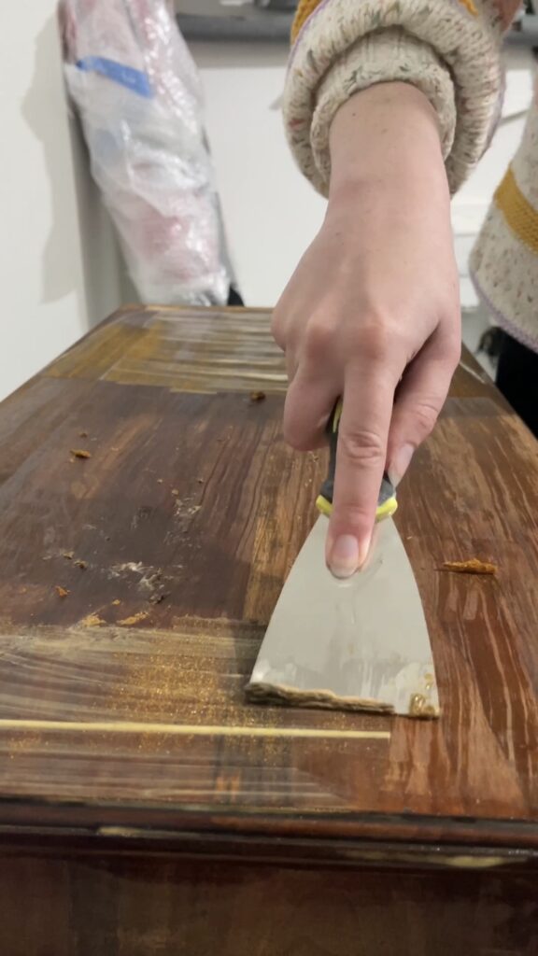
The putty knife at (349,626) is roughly 7 cm across.
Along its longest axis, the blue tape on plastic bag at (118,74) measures 9 cm.
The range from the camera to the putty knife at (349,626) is 51 cm.
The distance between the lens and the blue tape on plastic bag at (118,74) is 131 cm.
